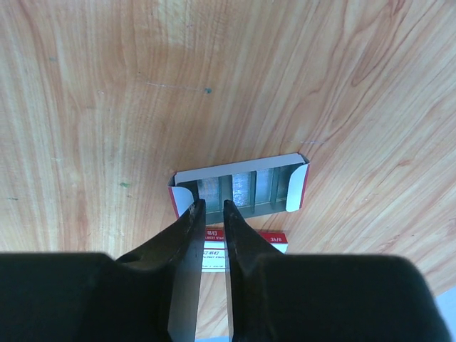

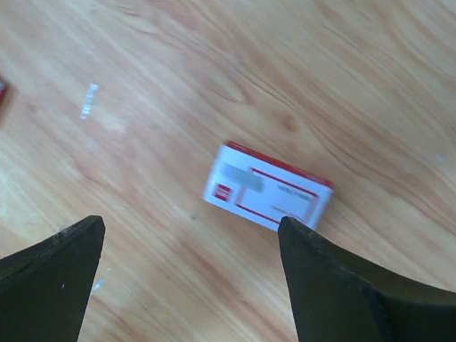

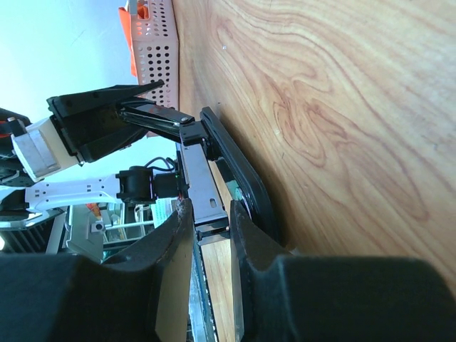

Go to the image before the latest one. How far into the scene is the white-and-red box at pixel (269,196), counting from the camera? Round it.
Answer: 8 in.
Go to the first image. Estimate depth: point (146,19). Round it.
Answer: 4 in.
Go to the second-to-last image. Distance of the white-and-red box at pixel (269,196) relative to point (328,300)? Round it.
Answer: 5 in.
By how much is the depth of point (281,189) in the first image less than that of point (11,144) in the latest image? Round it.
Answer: 4 in.
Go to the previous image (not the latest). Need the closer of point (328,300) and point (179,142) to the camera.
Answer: Point (328,300).
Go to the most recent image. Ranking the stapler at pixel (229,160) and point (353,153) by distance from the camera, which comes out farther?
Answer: The stapler at pixel (229,160).
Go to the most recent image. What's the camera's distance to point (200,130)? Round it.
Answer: 9 in.
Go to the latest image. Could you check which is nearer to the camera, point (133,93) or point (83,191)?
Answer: Point (133,93).
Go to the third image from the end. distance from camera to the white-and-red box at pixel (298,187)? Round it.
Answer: 6 in.
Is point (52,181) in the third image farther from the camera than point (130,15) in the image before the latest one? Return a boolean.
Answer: True
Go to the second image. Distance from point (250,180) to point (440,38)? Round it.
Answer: 5 in.
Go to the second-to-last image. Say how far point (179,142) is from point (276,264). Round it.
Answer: 4 in.
